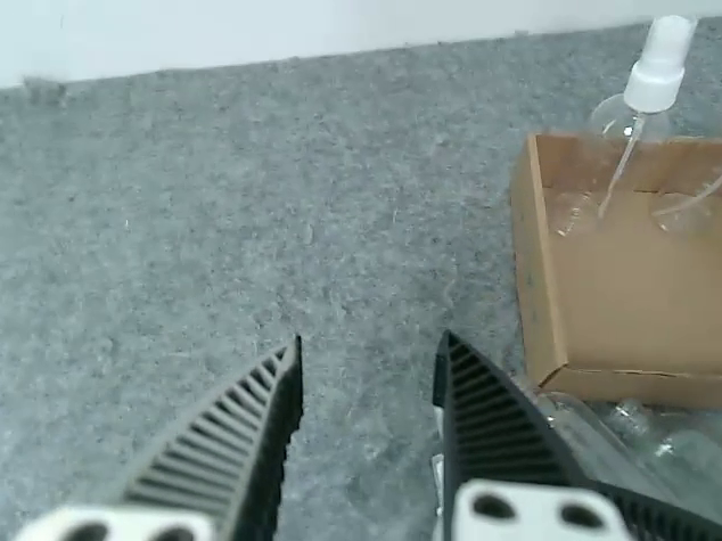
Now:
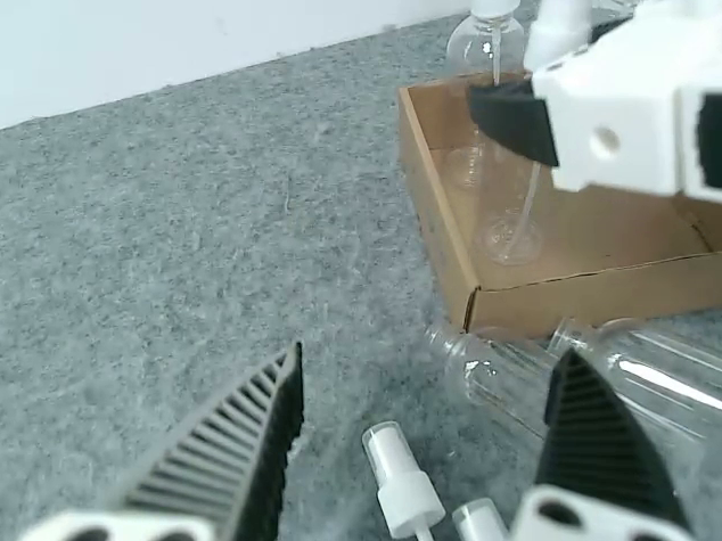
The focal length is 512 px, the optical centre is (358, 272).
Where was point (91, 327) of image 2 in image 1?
[212, 298]
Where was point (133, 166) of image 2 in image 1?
[257, 142]
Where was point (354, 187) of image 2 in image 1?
[460, 211]
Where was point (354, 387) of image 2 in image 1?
[430, 408]
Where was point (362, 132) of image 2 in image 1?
[476, 152]
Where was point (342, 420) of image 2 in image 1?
[415, 435]
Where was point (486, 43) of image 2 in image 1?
[629, 127]
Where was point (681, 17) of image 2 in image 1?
out of view
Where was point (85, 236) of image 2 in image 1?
[211, 207]
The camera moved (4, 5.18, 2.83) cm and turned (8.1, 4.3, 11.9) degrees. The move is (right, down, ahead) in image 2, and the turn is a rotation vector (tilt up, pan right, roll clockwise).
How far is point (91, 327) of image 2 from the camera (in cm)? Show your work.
In image 1: (212, 298)
Lens distortion: small
Corrected for the turn = (212, 298) rotated by (-8.1, -4.3, -11.9) degrees = (183, 408)
Disparity in x = 183 − 91 = 92 px
Pixels from centre = 183 − 358 = -175 px
Depth = (focal length × move right − pixels from centre × move ahead) / disparity = (512 × 4 − (-175) × 2.83) / 92 = (2048 − (-495.25)) / 92 = 2543.25 / 92 = 27.6 cm
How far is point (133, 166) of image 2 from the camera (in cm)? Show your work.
In image 1: (257, 142)
Lens distortion: small
Corrected for the turn = (257, 142) rotated by (-8.1, -4.3, -11.9) degrees = (202, 242)
Disparity in y = 242 − 166 = 76 px
Pixels from centre = 242 − 272 = -30 px
Depth = (focal length × move down − pixels from centre × move ahead) / disparity = (512 × 5.18 − (-30) × 2.83) / 76 = (2652.16 − (-84.9)) / 76 = 2737.06 / 76 = 36.0 cm
